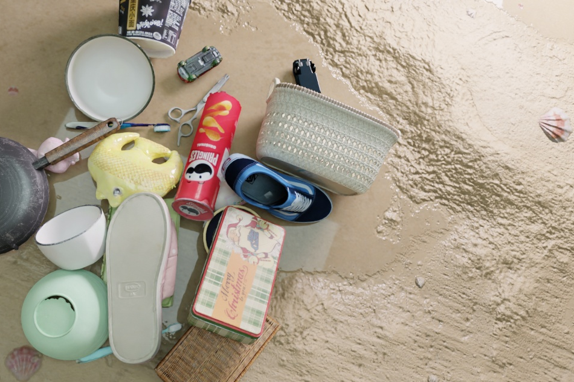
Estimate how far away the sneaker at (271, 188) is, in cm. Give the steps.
Opposite edges: (222, 166), (330, 212)
Real size across the line of sight ~ 20.2 cm
Apparent size = sqrt((330 - 222)**2 + (212 - 166)**2) = 117 px
Focal length ~ 550 px
Distance from the camera = focal length * real size / apparent size = 550 * 20.2 / 117 = 95.0 cm
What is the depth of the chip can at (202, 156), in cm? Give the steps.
Opposite edges: (225, 92), (189, 219)
Real size across the line of sight ~ 23.2 cm
Apparent size = sqrt((225 - 189)**2 + (219 - 92)**2) = 132 px
Distance from the camera = focal length * real size / apparent size = 550 * 23.2 / 132 = 96.7 cm
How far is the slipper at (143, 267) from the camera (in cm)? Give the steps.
Opposite edges: (144, 192), (124, 363)
Real size across the line of sight ~ 27.9 cm
Apparent size = sqrt((144 - 124)**2 + (363 - 192)**2) = 172 px
Distance from the camera = focal length * real size / apparent size = 550 * 27.9 / 172 = 89.2 cm
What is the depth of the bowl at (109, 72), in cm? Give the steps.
Opposite edges: (65, 77), (155, 77)
Real size across the line of sight ~ 16.0 cm
Apparent size = 155 - 65 = 90 px
Distance from the camera = focal length * real size / apparent size = 550 * 16.0 / 90 = 97.8 cm
